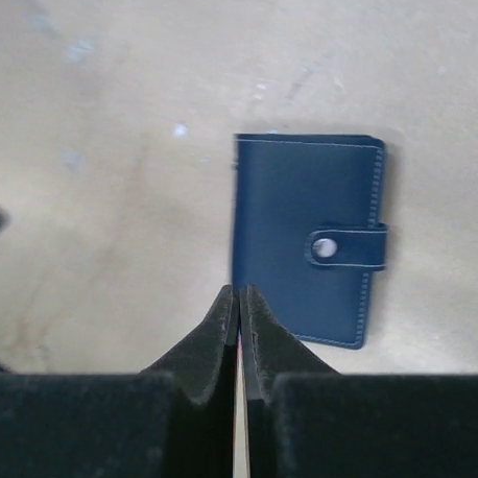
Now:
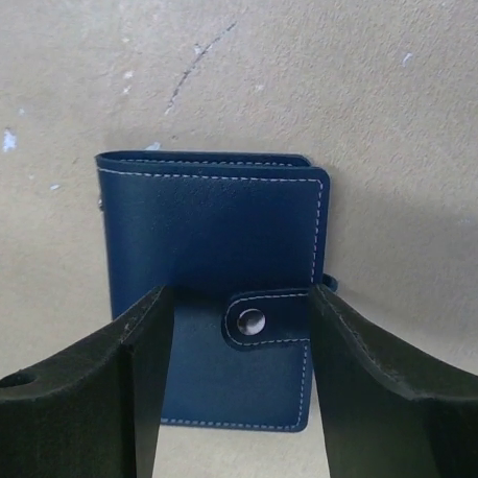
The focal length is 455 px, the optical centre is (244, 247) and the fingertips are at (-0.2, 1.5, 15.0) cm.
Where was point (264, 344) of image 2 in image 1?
[334, 266]
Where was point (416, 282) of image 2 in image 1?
[453, 230]
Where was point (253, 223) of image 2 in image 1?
[333, 176]
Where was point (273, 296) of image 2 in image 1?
[343, 231]
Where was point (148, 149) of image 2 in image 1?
[269, 133]
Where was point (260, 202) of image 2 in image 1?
[338, 163]
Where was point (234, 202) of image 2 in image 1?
[321, 161]
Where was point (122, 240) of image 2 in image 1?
[246, 187]
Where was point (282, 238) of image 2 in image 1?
[352, 187]
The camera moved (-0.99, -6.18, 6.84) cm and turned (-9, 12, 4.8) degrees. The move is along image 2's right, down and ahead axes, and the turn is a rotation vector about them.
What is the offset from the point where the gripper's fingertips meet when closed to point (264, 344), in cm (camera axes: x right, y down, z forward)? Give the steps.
Match in image 1: (334, 266)
Lens distortion: small
With the camera's turn undone = (334, 266) rotated by (9, -12, -4.8) degrees = (236, 191)
Parallax in y = 191 - 344 = -153 px
Pixels from centre = 191 - 247 = -56 px
Depth = (focal length · move down - pixels from centre · move ahead) / parallax = (455 · (-6.18) - (-56) · 6.84) / (-153) = (-2811.9 - (-383.04)) / (-153) = -2428.86 / (-153) = 15.9 cm
Right of the camera = (x - centre x) · depth / focal length = (264 - 244) · 15.9 / 455 = 0.7 cm
Down from the camera = (y - centre y) · depth / focal length = (344 - 247) · 15.9 / 455 = 3.4 cm
Offset = (right, down, depth) - fingertips = (0.7, 3.4, 15.9) - (-0.2, 1.5, 15.0) = (0.9, 1.9, 0.9) cm
Between the fingers? no
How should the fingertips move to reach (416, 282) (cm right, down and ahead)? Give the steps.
Match in image 1: (453, 230)
Lens distortion: small
With the camera's turn undone = (453, 230) rotated by (9, -12, -4.8) degrees = (344, 148)
Parallax in y = 148 - 282 = -134 px
Pixels from centre = 148 - 247 = -99 px
Depth = (focal length · move down - pixels from centre · move ahead) / parallax = (455 · (-6.18) - (-99) · 6.84) / (-134) = (-2811.9 - (-677.16)) / (-134) = -2134.74 / (-134) = 15.9 cm
Right of the camera = (x - centre x) · depth / focal length = (416 - 244) · 15.9 / 455 = 6.0 cm
Down from the camera = (y - centre y) · depth / focal length = (282 - 247) · 15.9 / 455 = 1.2 cm
Offset = (right, down, depth) - fingertips = (6.0, 1.2, 15.9) - (-0.2, 1.5, 15.0) = (6.2, -0.3, 0.9) cm
Between the fingers? no
